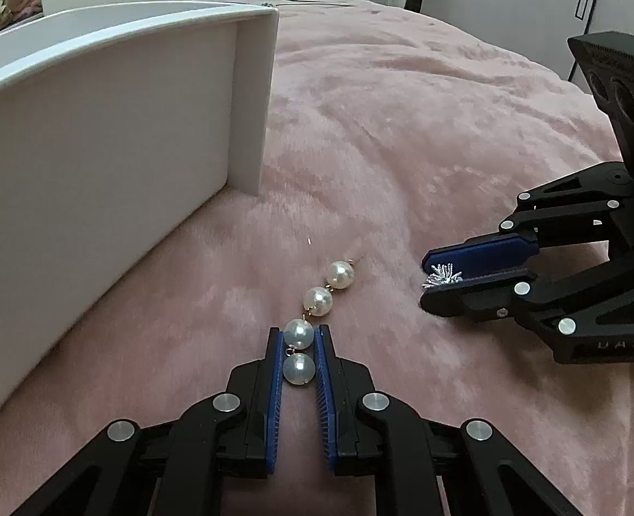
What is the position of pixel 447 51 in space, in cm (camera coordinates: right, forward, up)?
(18.8, 38.6, 28.6)

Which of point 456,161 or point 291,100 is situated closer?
point 456,161

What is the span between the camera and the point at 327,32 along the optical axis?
363 millimetres

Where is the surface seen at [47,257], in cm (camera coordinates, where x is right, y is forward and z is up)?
(-8.3, 8.0, 0.0)

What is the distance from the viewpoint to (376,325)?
5.16 inches

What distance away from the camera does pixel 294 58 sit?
0.993 feet

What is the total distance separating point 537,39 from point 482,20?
1.005ft

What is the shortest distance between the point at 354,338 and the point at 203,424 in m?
0.071

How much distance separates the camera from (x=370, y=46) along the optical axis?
0.347 metres

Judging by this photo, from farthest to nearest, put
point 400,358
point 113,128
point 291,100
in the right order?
point 291,100 → point 400,358 → point 113,128

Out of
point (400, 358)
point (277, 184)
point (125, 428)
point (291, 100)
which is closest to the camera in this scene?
point (125, 428)

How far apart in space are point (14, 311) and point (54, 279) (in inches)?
0.74

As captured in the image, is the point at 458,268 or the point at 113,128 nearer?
the point at 113,128

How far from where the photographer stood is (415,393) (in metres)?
0.116

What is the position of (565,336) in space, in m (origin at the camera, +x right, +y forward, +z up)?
(0.089, 0.094, -0.028)

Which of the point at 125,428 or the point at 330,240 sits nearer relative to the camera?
the point at 125,428

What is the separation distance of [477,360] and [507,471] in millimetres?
78

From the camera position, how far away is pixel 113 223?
0.105 metres

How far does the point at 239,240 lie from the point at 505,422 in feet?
0.462

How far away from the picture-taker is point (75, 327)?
0.107 m

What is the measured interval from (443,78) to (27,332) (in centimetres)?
39.0

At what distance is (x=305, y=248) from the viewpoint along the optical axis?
0.150 m

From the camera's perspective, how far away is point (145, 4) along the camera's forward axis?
122 mm
